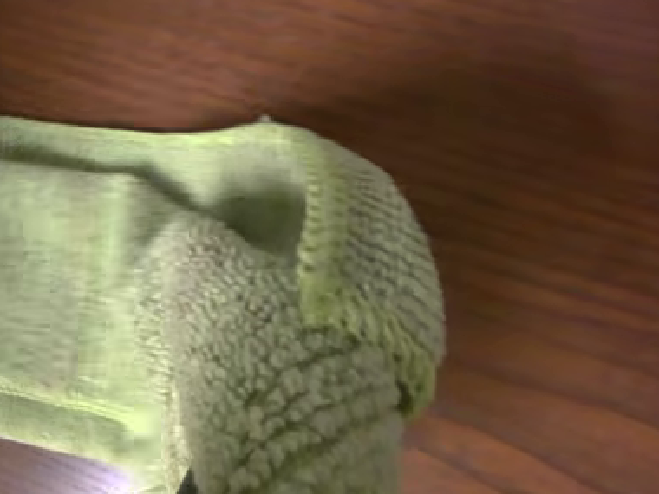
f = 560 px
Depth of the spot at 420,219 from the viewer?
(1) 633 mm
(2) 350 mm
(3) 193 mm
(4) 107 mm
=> (3)
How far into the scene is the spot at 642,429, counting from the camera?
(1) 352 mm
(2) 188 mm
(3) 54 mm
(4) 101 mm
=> (2)
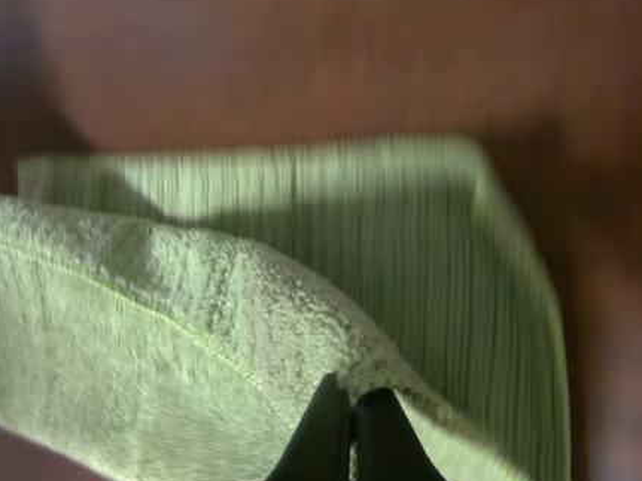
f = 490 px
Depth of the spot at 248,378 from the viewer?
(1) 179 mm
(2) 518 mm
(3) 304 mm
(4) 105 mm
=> (1)
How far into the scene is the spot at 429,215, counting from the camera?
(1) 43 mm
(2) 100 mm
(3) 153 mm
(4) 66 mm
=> (3)
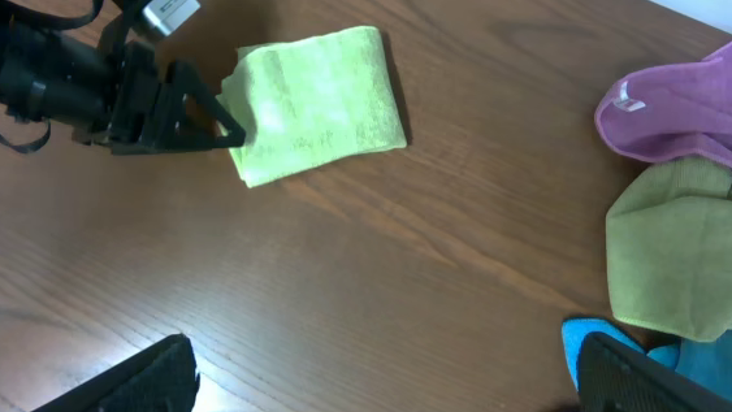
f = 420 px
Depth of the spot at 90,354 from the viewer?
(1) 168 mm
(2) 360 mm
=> (2)
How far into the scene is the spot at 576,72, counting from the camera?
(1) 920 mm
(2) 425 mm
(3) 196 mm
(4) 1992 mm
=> (2)
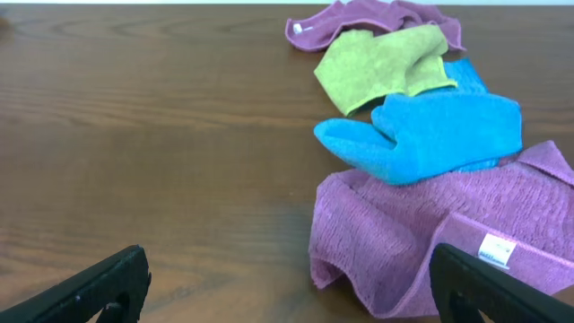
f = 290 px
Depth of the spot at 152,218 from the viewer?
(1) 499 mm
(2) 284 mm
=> (2)
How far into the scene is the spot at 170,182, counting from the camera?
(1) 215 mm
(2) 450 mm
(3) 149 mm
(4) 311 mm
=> (4)
